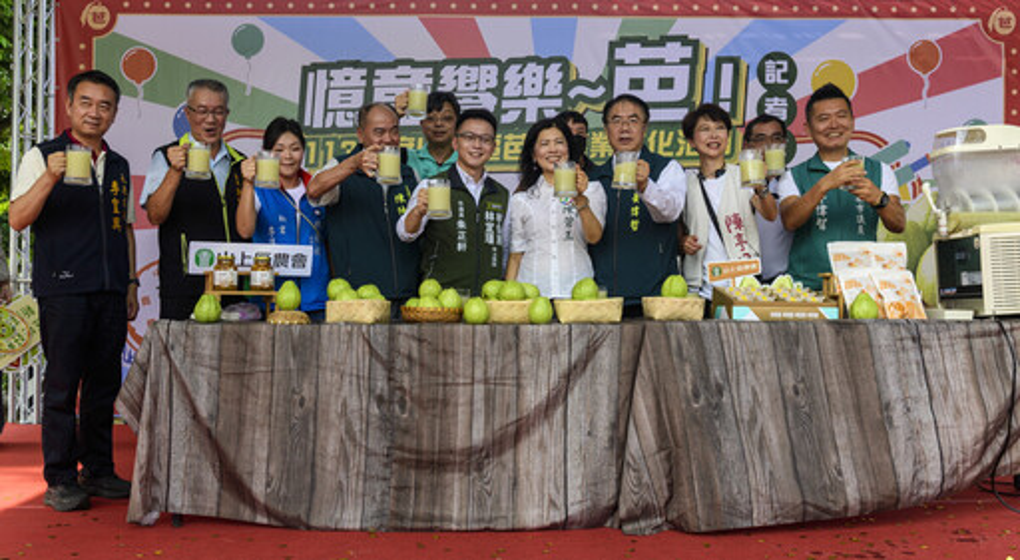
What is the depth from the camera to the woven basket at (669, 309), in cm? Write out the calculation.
Opposite edges: (642, 308), (705, 308)
True size across the line of sight: about 20.7 cm
Apparent size = 705 - 642 = 63 px
Focal length: about 910 px
Distance = focal length * true size / apparent size = 910 * 20.7 / 63 = 299.0 cm
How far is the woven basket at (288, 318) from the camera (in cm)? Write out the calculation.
Opposite edges: (266, 318), (310, 318)
True size across the line of sight: about 14.0 cm
Apparent size = 310 - 266 = 44 px
Distance = focal length * true size / apparent size = 910 * 14.0 / 44 = 289.5 cm
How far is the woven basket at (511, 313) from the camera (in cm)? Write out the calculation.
Opposite edges: (486, 302), (531, 302)
True size across the line of sight: about 14.4 cm
Apparent size = 531 - 486 = 45 px
Distance = focal length * true size / apparent size = 910 * 14.4 / 45 = 291.2 cm
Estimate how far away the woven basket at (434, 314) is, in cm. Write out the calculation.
Opposite edges: (400, 313), (461, 317)
True size across the line of sight: about 19.5 cm
Apparent size = sqrt((461 - 400)^2 + (317 - 313)^2) = 61 px
Distance = focal length * true size / apparent size = 910 * 19.5 / 61 = 290.9 cm
